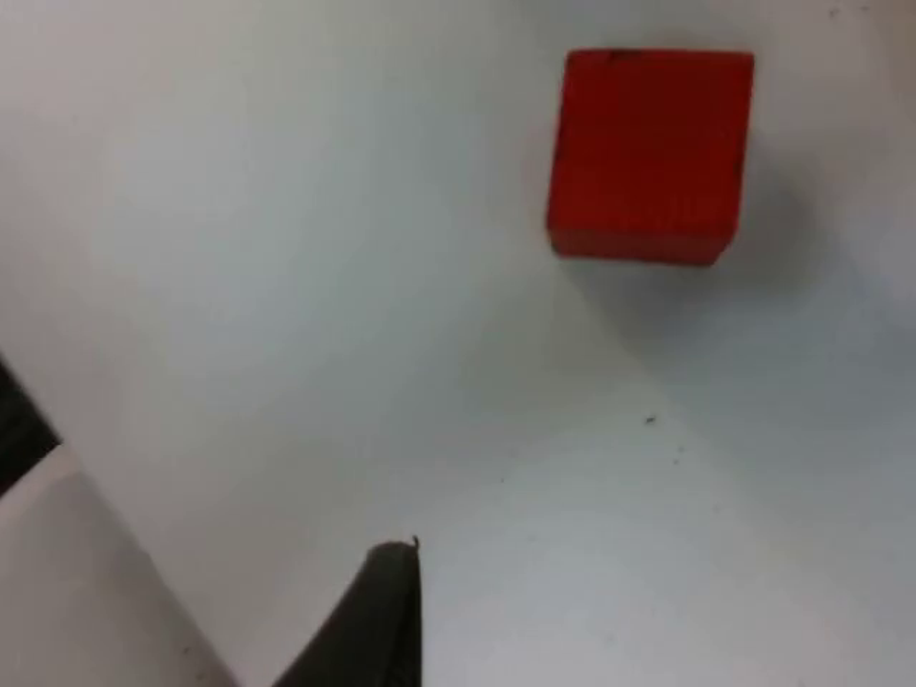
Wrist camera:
the red cube width (real):
4.6 centimetres
